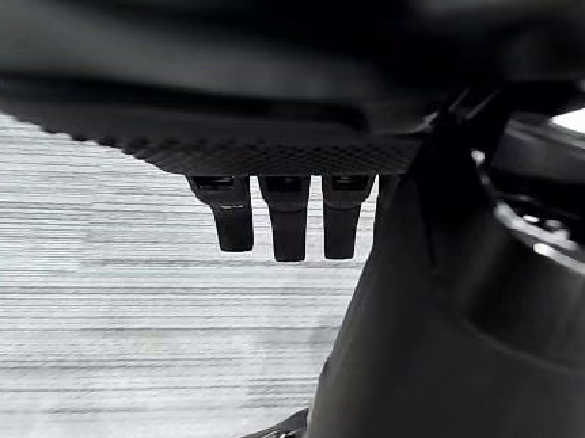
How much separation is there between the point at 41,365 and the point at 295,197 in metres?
0.66

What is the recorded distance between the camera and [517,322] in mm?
58

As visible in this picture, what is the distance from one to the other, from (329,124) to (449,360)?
0.146 feet

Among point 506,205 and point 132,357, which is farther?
point 132,357

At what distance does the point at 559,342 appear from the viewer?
0.06 meters

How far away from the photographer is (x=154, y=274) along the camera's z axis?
26.75 inches

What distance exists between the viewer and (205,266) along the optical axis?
0.68 metres

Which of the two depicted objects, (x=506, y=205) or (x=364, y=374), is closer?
(x=506, y=205)

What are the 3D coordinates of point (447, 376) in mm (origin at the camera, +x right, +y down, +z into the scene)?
(27, 27, 69)

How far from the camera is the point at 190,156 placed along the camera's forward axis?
0.09 meters

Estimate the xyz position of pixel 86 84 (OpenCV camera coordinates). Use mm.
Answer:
(-29, -19, 62)

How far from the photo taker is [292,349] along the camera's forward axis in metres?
0.65

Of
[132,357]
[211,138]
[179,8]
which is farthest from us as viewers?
[132,357]

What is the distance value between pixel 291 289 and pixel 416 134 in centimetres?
61.4

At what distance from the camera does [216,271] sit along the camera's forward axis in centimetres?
67.9

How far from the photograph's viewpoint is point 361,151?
82 millimetres

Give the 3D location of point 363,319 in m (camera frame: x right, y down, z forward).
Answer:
(0.015, 0.021, 0.083)

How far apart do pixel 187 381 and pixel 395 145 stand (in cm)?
64.2

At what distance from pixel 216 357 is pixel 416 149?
627 millimetres

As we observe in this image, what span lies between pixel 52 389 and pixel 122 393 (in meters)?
0.10

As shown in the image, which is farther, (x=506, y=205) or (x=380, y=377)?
(x=380, y=377)

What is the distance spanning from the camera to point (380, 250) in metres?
0.08

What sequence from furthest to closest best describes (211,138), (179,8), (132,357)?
(132,357) > (211,138) > (179,8)
